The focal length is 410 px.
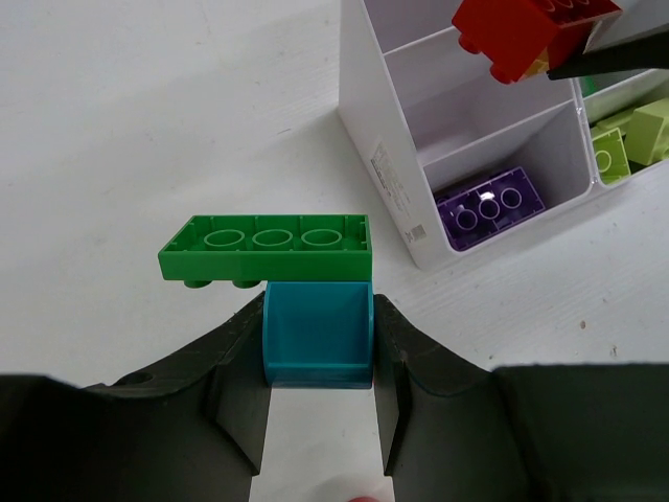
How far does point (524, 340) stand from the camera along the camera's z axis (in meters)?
0.279

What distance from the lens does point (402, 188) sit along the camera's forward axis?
9.51 inches

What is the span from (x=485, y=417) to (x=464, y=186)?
0.257 metres

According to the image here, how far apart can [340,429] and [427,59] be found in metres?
0.223

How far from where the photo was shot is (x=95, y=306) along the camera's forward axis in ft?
0.887

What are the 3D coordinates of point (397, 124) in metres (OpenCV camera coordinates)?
(0.030, -0.066, 0.204)

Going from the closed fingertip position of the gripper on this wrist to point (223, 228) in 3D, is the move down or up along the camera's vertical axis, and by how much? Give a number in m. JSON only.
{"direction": "up", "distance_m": 0.026}

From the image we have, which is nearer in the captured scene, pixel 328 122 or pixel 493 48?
pixel 493 48

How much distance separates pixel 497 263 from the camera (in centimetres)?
28.8

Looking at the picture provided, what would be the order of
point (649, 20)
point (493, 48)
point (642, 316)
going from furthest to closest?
point (642, 316) > point (649, 20) > point (493, 48)

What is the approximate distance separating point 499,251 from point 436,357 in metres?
0.226

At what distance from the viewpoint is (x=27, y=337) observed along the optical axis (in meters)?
0.265

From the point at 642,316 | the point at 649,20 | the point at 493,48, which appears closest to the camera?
the point at 493,48

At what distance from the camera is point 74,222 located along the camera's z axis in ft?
0.919

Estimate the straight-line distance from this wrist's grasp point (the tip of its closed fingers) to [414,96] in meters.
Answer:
0.148

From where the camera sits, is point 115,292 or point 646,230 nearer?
point 115,292

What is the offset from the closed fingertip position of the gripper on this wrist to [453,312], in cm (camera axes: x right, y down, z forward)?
(8.5, 2.2, 13.1)

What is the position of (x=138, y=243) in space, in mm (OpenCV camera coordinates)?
(-137, -9, 280)

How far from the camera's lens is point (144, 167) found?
29.0 centimetres

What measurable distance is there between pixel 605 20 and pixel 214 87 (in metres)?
0.251

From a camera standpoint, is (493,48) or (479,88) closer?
(493,48)

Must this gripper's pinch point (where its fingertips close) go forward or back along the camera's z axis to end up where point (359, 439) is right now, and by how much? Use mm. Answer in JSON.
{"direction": "forward", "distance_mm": 113}

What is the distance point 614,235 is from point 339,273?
0.877 feet

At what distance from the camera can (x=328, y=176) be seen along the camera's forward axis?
295mm

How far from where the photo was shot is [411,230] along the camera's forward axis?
0.855 feet

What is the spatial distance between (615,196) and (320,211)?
22.0cm

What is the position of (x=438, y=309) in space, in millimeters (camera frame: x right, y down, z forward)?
(69, 36, 280)
